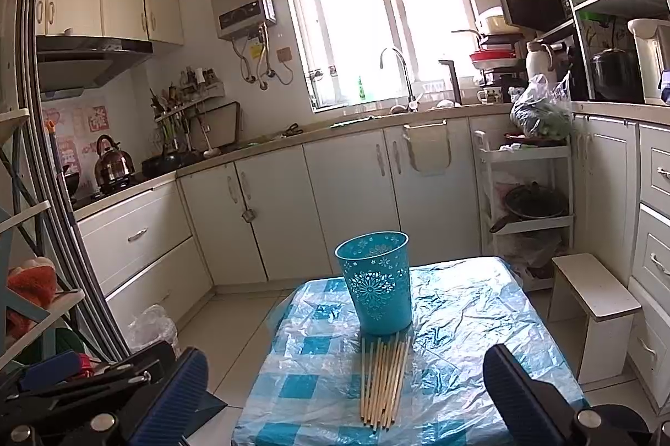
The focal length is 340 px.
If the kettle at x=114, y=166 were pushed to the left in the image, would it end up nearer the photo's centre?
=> no
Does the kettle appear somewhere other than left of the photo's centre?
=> no
